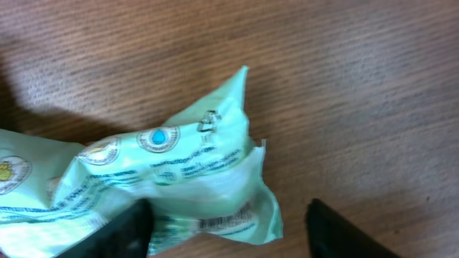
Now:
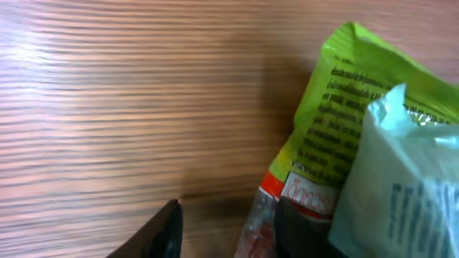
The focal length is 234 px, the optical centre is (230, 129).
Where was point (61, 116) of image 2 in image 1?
out of view
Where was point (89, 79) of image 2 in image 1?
out of view
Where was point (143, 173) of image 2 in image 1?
out of view
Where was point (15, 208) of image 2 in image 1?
out of view
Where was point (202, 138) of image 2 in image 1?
out of view
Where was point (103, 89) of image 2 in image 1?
out of view
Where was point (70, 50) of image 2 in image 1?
out of view
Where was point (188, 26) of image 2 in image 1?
out of view
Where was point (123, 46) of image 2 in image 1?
out of view
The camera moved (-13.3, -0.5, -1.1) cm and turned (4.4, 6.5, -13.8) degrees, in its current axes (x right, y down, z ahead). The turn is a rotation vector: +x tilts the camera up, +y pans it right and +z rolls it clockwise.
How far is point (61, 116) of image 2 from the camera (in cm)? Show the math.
In image 1: out of view, so can't triangulate
Estimated depth ≈ 8.9 cm
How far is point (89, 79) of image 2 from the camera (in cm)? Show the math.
In image 1: out of view, so can't triangulate
Estimated depth ≈ 8.9 cm
